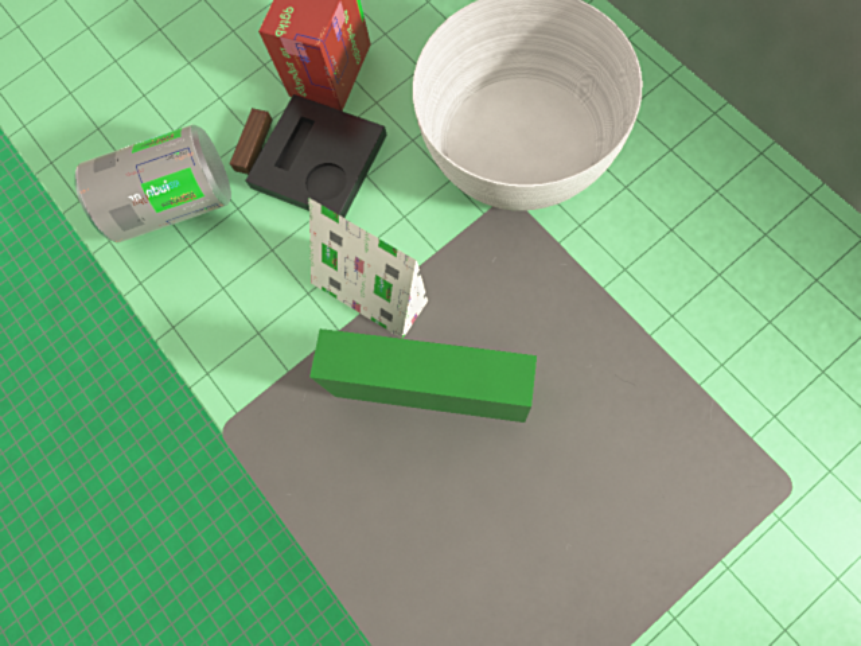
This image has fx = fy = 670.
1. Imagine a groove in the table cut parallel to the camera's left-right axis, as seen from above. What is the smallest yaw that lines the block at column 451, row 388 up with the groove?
8 degrees.
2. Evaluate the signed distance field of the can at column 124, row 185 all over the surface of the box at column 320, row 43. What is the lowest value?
8.6 cm.
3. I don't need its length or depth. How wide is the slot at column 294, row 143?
1.5 cm.
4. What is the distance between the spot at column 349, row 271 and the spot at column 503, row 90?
23.6 cm.
